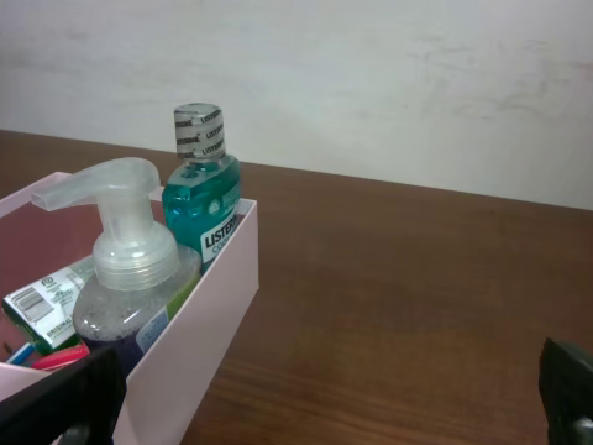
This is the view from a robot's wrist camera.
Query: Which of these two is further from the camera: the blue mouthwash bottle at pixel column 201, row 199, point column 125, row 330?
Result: The blue mouthwash bottle at pixel column 201, row 199
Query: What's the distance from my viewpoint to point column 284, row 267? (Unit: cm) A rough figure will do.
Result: 41 cm
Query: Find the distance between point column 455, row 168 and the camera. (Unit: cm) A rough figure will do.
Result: 58 cm
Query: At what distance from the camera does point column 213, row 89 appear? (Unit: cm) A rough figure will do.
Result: 62 cm
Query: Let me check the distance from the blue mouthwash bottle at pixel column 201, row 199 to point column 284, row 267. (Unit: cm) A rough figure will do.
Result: 16 cm
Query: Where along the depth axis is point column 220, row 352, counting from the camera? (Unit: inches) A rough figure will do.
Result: 12 in
